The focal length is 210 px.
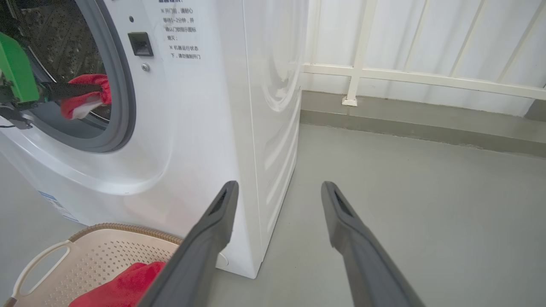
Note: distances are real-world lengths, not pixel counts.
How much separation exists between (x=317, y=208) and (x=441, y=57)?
943 millimetres

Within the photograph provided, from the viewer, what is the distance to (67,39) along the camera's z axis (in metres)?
0.439

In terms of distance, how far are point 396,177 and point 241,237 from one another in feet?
2.209

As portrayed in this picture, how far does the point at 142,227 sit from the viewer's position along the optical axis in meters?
0.436

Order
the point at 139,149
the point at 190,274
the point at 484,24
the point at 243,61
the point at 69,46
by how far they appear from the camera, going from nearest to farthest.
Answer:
1. the point at 190,274
2. the point at 243,61
3. the point at 139,149
4. the point at 69,46
5. the point at 484,24

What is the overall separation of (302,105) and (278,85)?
2.537 ft

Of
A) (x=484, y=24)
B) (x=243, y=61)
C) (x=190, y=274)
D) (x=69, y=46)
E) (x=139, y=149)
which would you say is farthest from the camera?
(x=484, y=24)

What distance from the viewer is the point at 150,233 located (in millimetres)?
413

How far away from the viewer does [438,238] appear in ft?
1.857

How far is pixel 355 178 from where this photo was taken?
0.769 metres

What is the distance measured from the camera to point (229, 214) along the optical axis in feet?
0.294

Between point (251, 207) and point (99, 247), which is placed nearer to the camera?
point (251, 207)

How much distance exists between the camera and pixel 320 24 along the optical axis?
3.401 feet

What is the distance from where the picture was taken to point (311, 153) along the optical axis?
2.880 ft

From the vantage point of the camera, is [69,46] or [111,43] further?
[69,46]

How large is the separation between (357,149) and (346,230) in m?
0.916

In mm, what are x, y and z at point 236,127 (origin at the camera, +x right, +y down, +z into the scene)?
(-38, -44, 227)

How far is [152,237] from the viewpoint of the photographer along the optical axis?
41.2 centimetres

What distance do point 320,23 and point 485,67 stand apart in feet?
2.505

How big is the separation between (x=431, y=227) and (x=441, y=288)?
184mm

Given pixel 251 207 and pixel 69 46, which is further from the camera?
pixel 69 46

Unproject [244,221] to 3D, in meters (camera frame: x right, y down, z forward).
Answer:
(-0.041, 0.081, 0.319)

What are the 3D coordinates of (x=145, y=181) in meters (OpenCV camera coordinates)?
(-0.209, 0.022, 0.350)
